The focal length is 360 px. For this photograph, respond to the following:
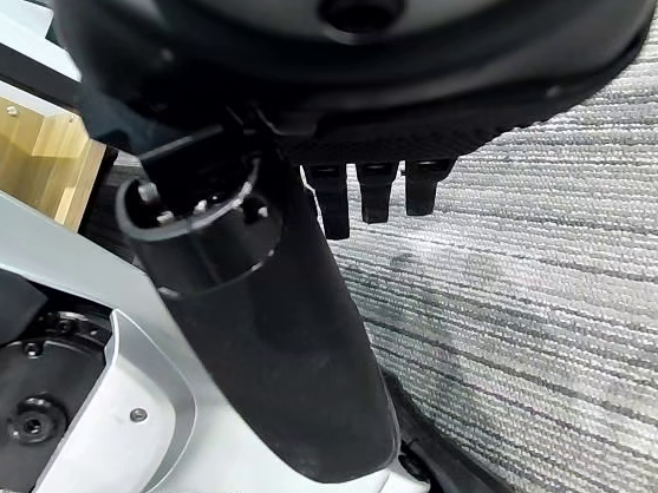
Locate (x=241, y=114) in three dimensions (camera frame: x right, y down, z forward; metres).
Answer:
(-0.015, -0.022, 0.061)

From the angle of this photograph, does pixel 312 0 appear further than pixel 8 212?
No

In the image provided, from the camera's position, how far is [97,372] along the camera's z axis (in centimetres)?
10.0

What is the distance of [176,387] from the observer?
10.5 cm

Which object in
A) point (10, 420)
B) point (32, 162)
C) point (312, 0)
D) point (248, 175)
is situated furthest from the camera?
point (32, 162)

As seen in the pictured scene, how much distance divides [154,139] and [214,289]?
3.0 cm

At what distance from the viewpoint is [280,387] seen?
0.295ft

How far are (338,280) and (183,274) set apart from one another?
0.04 meters

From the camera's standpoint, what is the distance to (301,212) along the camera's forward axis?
78 millimetres

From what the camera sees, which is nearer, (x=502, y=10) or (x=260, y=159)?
(x=502, y=10)

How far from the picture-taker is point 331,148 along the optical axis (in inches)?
2.71

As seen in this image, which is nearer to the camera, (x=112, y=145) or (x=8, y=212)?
(x=112, y=145)

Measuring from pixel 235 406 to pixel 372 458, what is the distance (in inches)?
1.97

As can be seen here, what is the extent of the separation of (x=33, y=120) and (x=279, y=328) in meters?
0.63

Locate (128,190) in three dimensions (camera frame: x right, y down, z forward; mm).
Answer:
(-40, -11, 72)

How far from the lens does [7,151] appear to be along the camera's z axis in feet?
1.63

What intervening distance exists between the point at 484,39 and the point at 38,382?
128mm

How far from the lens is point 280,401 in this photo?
93 mm

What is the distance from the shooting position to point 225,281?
0.07 meters

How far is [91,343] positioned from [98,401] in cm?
1.6

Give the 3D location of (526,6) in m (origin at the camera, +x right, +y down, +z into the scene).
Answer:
(0.024, -0.030, 0.044)

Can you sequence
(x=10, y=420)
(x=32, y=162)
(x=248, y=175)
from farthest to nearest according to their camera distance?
(x=32, y=162) > (x=10, y=420) > (x=248, y=175)

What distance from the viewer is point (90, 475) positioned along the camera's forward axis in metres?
0.10
